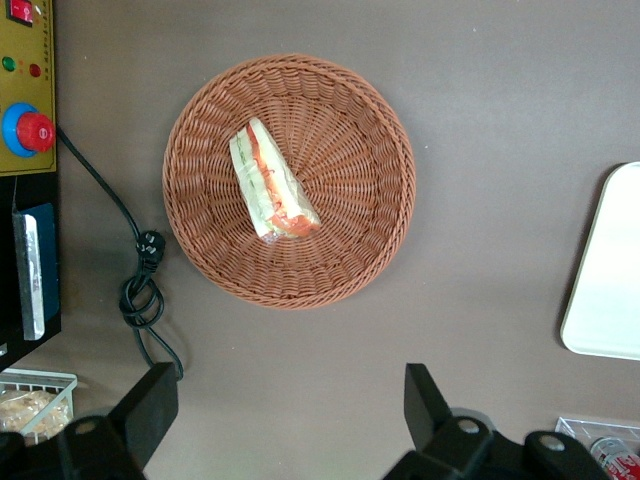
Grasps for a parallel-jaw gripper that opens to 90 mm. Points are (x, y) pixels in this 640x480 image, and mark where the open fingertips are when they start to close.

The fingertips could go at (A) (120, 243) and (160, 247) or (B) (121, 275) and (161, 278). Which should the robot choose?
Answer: B

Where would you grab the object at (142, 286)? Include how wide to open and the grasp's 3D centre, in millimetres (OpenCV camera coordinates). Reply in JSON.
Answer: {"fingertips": [[122, 272], [161, 278]], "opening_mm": 56, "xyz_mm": [-250, 42, 534]}

